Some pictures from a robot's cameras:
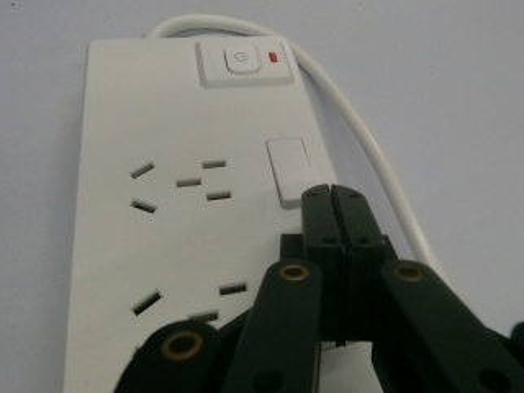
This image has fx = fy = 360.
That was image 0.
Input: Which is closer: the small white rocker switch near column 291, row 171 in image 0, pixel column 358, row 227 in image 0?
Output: pixel column 358, row 227 in image 0
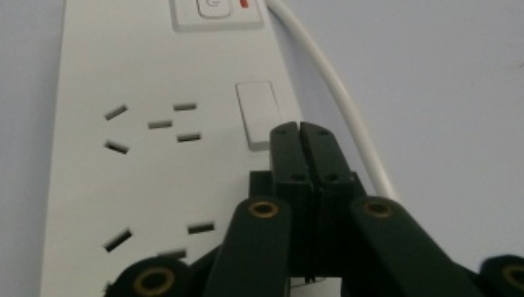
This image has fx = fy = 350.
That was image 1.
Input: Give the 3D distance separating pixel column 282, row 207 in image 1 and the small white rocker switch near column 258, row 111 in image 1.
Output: approx. 0.060 m
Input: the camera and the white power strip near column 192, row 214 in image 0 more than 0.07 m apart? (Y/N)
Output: Y
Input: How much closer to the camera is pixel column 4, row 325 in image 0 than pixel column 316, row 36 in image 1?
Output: 0.071 m
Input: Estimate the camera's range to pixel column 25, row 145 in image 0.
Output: approx. 0.153 m
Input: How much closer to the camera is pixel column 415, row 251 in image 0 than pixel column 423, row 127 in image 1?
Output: 0.050 m
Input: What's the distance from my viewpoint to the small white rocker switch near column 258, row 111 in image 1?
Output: approx. 0.127 m
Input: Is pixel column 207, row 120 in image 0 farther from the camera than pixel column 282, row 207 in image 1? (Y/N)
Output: Y
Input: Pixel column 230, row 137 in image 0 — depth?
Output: approx. 0.131 m
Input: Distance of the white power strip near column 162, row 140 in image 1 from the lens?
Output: approx. 0.117 m
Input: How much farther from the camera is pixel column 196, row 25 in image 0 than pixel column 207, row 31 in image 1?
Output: 0.050 m
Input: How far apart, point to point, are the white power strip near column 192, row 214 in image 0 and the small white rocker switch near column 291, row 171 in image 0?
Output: approx. 0.036 m
